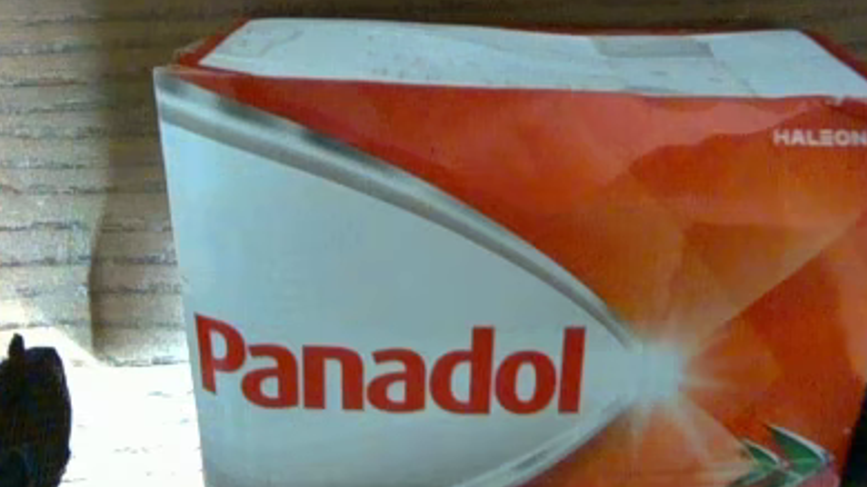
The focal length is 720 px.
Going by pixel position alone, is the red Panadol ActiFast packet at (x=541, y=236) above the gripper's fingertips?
Yes
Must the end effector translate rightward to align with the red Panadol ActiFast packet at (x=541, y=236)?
Yes
